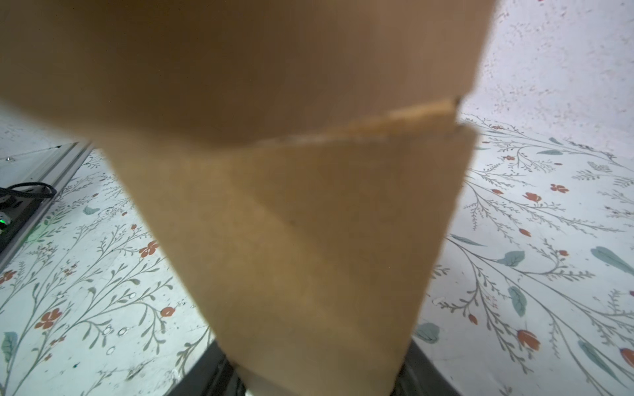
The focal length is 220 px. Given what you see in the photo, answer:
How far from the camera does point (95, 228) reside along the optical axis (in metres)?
0.261

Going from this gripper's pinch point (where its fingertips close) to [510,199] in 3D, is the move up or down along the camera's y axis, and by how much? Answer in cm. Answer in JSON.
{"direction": "up", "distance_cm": 4.5}

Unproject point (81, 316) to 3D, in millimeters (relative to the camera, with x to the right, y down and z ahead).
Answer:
(-189, 93, 179)

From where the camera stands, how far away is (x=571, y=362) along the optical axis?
0.134 m

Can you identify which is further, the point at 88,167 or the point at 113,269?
the point at 88,167

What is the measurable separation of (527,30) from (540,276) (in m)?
0.418

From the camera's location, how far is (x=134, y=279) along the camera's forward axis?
0.666 ft

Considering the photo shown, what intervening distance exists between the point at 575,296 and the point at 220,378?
243 millimetres

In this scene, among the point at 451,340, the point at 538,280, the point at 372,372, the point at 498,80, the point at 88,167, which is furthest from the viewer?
the point at 498,80

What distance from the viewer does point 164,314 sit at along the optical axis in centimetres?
17.5

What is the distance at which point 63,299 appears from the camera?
0.192 meters

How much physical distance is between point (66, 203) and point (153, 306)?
25.5 cm

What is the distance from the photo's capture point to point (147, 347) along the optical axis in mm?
158

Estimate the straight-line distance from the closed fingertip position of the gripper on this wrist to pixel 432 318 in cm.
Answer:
11.1

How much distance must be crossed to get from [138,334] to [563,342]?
0.293 m

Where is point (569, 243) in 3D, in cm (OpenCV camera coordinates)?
(22.9, 4.2, 19.9)

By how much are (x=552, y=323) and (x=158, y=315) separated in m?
0.286

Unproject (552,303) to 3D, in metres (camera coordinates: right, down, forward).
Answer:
(0.173, 0.075, 0.160)

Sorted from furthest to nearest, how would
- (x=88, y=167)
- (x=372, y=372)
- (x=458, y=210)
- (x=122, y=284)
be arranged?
(x=88, y=167)
(x=458, y=210)
(x=122, y=284)
(x=372, y=372)

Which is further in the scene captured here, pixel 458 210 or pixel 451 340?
pixel 458 210

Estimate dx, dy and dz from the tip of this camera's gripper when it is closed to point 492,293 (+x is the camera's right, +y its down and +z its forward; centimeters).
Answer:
(13.5, 2.1, 7.4)

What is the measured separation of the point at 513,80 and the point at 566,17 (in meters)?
0.093

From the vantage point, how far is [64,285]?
0.203 m

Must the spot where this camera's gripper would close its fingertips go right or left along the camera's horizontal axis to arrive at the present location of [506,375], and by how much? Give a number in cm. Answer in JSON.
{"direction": "right", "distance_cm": 11.3}

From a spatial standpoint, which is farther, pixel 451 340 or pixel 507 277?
pixel 507 277

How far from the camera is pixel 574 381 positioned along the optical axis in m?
0.127

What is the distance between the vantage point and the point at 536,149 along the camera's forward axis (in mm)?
326
